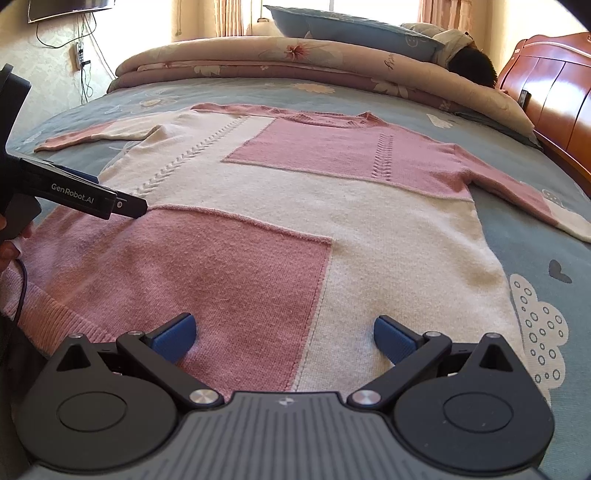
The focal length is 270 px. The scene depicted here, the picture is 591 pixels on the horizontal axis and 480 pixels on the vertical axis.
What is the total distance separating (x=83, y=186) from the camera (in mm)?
143

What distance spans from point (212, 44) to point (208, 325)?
1.19m

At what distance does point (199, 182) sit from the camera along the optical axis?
0.26 m

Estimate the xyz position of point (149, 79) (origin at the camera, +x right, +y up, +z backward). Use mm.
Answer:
(-652, 836, -1006)

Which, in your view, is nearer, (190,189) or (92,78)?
(190,189)

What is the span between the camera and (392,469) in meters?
0.04

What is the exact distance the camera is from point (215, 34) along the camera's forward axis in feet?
6.68

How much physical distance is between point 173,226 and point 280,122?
0.30 meters

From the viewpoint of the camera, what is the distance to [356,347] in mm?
138

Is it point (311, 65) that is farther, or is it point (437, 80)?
point (311, 65)

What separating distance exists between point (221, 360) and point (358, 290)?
9.1 cm

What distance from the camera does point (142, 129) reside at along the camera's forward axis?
15.56 inches

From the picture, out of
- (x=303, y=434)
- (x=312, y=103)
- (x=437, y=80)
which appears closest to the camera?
(x=303, y=434)

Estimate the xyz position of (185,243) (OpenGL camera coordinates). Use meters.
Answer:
(-0.073, 0.007, -0.192)

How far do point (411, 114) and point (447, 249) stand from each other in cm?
55.9

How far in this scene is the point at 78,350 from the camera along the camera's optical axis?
68 mm

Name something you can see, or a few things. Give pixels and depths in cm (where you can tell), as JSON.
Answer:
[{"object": "rolled floral quilt", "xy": [296, 62], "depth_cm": 83.3}, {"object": "bed", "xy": [536, 236]}]

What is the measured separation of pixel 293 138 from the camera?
361 millimetres
